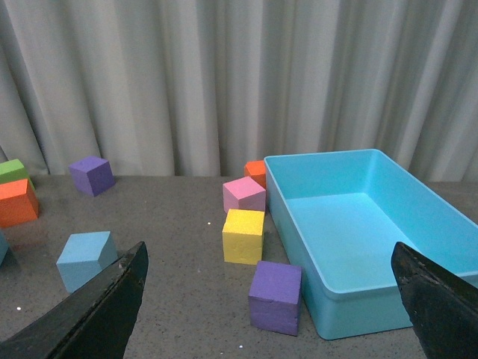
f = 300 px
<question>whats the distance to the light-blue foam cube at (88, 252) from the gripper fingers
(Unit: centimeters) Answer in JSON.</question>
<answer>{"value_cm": 38.1}</answer>
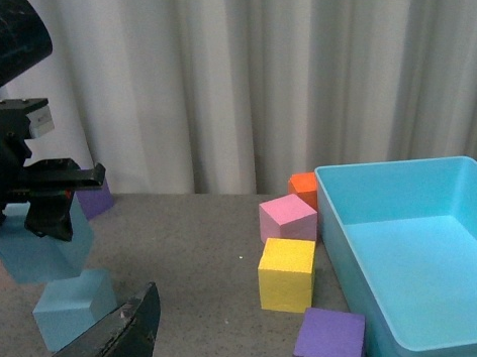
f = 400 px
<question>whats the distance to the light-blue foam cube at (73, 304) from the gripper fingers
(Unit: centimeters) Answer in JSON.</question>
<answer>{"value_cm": 37.1}</answer>
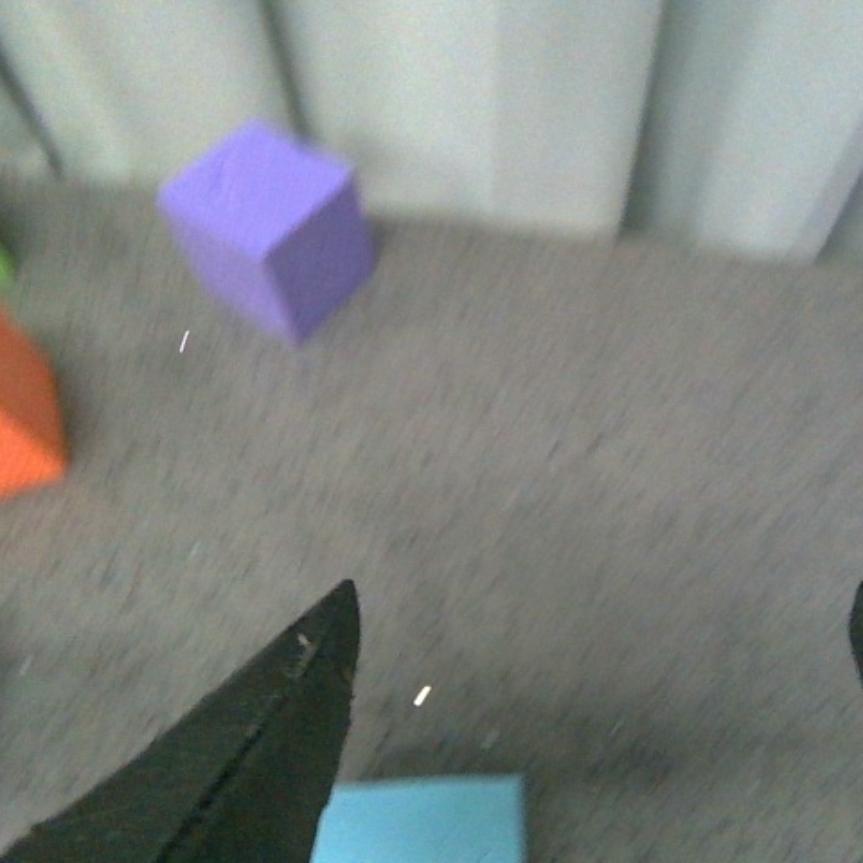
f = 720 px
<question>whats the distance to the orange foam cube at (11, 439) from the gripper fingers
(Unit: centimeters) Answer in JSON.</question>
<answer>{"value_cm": 26.9}</answer>
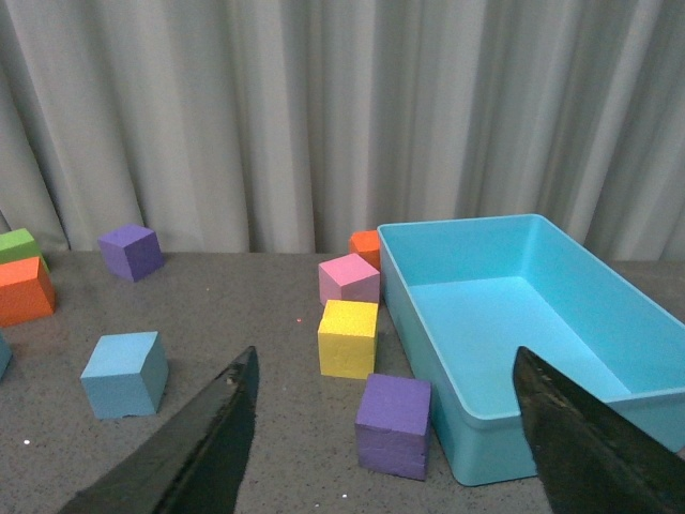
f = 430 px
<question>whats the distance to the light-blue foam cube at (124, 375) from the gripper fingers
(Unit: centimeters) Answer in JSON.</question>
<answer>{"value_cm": 37.2}</answer>
